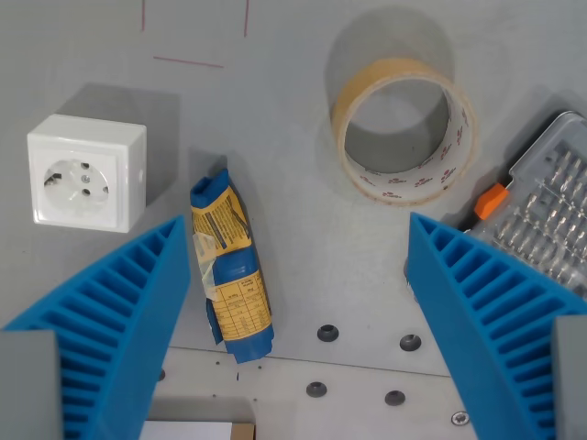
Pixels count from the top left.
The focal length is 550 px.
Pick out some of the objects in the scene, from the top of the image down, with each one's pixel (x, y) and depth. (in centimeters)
- white power socket: [87, 173], 36.3 cm
- masking tape roll: [421, 184], 36.9 cm
- clear drill bit case: [541, 222], 39.9 cm
- blue and yellow package: [238, 309], 41.6 cm

